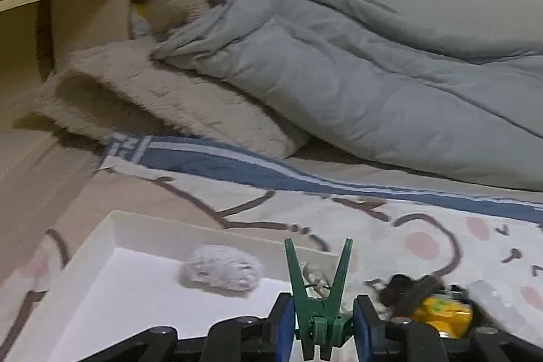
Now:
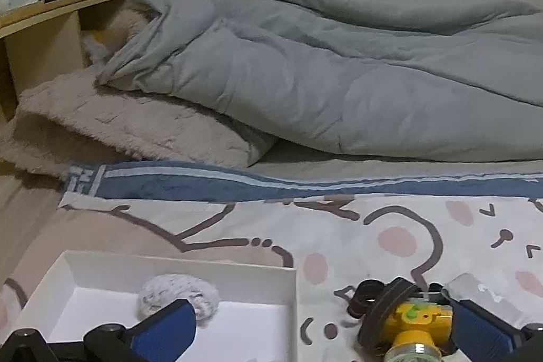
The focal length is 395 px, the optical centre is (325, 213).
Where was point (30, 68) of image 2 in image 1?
[73, 30]
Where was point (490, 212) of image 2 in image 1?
[504, 232]
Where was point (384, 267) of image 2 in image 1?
[409, 266]
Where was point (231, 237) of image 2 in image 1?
[271, 221]
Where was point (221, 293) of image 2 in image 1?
[264, 268]
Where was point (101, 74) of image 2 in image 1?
[159, 48]
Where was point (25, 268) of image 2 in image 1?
[67, 222]
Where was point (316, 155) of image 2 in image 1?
[347, 158]
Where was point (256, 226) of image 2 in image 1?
[294, 214]
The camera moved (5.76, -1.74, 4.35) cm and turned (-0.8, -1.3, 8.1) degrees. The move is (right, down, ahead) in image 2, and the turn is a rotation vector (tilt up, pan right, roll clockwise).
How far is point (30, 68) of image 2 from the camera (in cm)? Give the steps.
Match in image 1: (73, 30)
Lens distortion: too large to triangulate
Depth by eye ~ 73.0 cm
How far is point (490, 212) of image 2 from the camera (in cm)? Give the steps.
Match in image 1: (504, 232)
Lens distortion: too large to triangulate
Depth by eye ~ 49.4 cm
